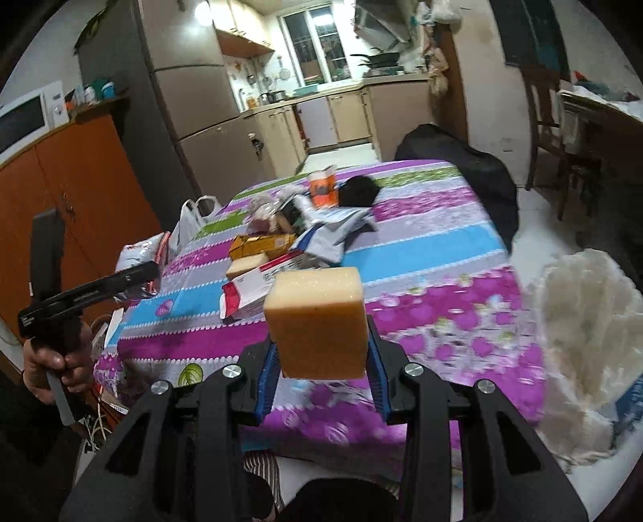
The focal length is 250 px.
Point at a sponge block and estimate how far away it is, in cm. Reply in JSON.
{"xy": [318, 321], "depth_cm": 9.3}
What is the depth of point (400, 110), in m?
1.390
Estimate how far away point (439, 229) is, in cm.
30.7
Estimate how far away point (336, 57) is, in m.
2.614
